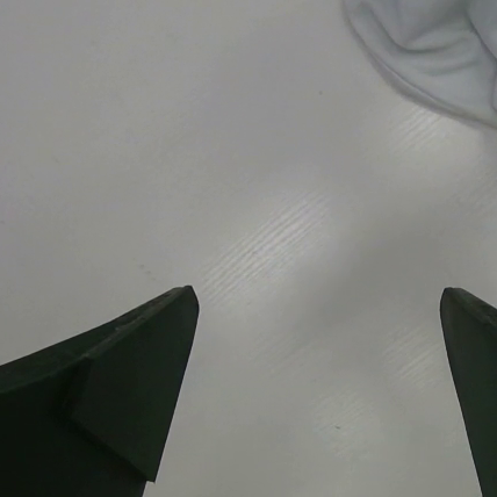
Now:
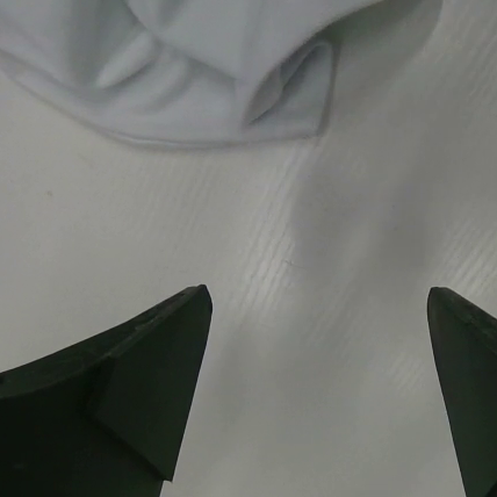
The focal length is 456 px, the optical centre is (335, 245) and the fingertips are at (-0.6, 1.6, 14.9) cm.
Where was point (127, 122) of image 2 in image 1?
[410, 73]
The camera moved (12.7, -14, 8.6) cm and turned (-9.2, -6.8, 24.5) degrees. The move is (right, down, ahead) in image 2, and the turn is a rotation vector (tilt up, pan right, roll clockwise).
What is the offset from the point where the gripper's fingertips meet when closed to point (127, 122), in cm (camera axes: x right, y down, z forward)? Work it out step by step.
Match in image 1: (410, 73)
Lens distortion: small
Corrected for the turn = (410, 73) rotated by (9.2, 6.8, -24.5) degrees = (370, -49)
Parallax in x = 370 − 127 = 243 px
Pixels from centre = 370 − 335 = 35 px
Depth = (focal length × move right − pixels from centre × move ahead) / parallax = (456 × 12.7 − 35 × 8.6) / 243 = (5791.2 − 301) / 243 = 5490.2 / 243 = 22.6 cm
Right of the camera = (x − centre x) × depth / focal length = (127 − 335) × 22.6 / 456 = -10.3 cm
Down from the camera = (y − centre y) × depth / focal length = (122 − 245) × 22.6 / 456 = -6.1 cm
Offset = (right, down, depth) − fingertips = (-10.3, -6.1, 22.6) − (-0.6, 1.6, 14.9) = (-9.7, -7.7, 7.7) cm
Between the fingers? no
